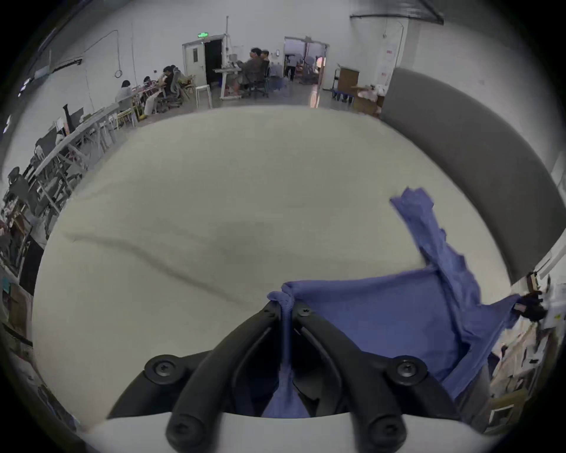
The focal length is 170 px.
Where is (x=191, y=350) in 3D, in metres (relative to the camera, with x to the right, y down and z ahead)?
(-0.134, 0.182, 0.178)

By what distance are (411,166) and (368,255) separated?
61.2 centimetres

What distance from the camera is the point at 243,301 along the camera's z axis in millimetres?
236

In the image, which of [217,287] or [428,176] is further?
[428,176]

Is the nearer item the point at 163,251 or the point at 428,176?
the point at 163,251

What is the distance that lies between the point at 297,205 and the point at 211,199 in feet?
0.639

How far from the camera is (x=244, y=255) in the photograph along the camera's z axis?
0.284 m

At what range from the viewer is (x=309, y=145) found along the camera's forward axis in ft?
1.822

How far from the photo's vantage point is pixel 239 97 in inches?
121.25

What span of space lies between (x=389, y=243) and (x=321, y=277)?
0.607ft

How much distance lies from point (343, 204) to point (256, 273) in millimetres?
257

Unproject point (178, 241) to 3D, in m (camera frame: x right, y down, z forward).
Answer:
(-0.204, 0.028, 0.285)

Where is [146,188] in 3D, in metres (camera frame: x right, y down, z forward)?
(-0.391, -0.109, 0.367)

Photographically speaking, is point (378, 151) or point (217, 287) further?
point (378, 151)

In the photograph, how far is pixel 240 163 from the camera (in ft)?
1.483

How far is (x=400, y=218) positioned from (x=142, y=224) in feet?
2.095

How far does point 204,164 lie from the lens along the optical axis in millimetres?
442

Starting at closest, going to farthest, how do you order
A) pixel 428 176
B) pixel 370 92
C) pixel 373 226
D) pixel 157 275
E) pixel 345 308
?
pixel 345 308
pixel 157 275
pixel 373 226
pixel 428 176
pixel 370 92

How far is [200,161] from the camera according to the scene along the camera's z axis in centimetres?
45.1

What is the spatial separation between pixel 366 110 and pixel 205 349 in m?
5.105

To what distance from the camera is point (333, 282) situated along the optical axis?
0.853 feet

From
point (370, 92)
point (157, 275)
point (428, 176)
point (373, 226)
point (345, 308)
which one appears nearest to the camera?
point (345, 308)

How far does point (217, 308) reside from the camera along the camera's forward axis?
0.739 ft
